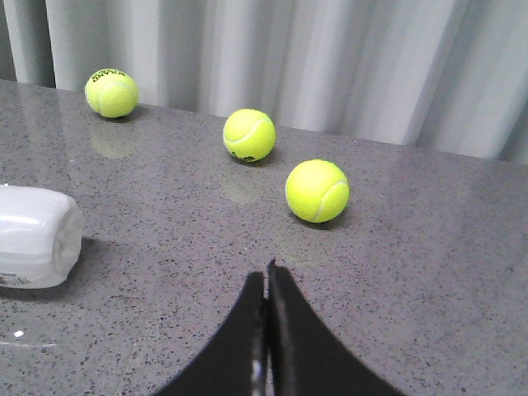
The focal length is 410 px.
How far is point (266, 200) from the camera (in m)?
0.46
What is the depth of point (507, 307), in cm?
36.9
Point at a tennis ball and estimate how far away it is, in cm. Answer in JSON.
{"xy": [110, 90], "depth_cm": 53.9}
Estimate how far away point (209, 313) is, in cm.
31.6
